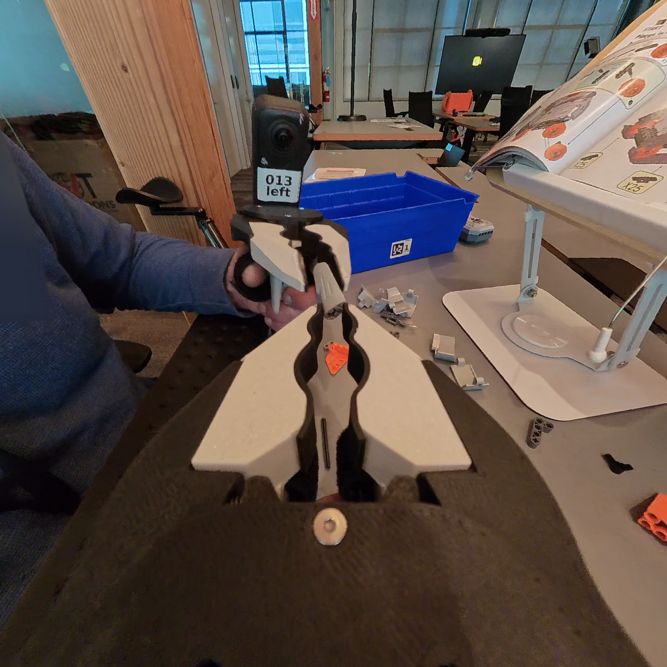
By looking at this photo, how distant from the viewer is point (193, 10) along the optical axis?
3260 mm

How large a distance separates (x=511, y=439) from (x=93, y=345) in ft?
1.110

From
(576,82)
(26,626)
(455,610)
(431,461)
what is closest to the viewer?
(455,610)

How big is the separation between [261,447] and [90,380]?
0.939 ft

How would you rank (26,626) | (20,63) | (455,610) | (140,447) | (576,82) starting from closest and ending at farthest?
(455,610) → (26,626) → (140,447) → (576,82) → (20,63)

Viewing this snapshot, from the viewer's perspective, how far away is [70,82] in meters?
2.124

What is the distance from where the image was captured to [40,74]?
2.038m

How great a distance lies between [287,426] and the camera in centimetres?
7.2

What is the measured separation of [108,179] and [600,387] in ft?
10.142

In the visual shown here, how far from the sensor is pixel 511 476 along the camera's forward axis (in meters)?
0.061

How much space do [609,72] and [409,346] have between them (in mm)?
308

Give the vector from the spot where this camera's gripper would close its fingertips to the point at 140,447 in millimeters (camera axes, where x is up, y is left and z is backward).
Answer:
(-110, 161, -81)

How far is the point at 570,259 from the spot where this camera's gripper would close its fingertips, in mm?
583

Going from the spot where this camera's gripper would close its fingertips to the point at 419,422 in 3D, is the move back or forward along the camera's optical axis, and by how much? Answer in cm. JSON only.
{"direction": "back", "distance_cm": 7.9}

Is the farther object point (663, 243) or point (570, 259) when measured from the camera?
point (570, 259)

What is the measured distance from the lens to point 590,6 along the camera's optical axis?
485.8 centimetres

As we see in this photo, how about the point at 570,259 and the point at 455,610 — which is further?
the point at 570,259

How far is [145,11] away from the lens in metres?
0.453

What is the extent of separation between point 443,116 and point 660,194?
5342 mm

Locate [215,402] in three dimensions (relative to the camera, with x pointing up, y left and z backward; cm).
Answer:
(-1.9, 3.3, -7.8)

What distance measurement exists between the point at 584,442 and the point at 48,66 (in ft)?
11.723

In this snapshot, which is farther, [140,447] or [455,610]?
[140,447]

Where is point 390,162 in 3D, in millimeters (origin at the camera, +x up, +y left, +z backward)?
(822, -275, -1346)

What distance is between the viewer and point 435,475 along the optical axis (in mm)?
62

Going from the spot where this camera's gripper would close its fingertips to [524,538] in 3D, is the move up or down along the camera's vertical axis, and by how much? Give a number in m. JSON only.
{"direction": "down", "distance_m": 0.053}

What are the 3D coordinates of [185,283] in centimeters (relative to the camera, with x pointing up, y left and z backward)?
(6.1, 18.1, -34.3)

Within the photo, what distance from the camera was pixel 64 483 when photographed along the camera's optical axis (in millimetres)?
216
